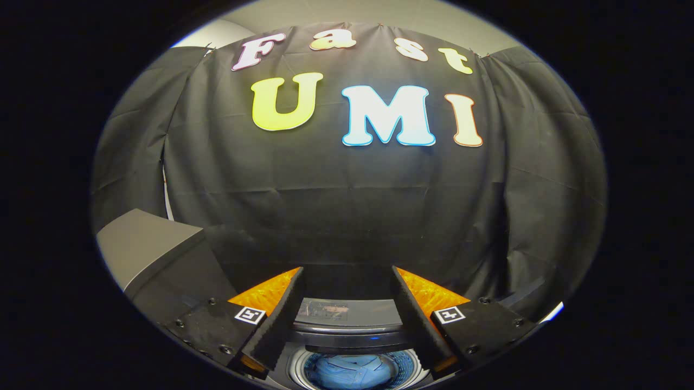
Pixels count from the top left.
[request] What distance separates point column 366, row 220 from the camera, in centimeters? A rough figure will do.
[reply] The depth is 56 centimeters.
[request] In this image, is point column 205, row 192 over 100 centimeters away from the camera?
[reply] no
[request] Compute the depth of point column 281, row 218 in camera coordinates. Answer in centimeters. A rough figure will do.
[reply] Maybe 57 centimeters.
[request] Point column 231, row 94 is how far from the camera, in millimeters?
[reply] About 451 millimeters from the camera.
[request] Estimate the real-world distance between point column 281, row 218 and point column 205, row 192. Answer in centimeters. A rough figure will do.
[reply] They're about 36 centimeters apart.
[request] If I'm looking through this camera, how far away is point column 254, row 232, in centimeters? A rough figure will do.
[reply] Looks like 56 centimeters.
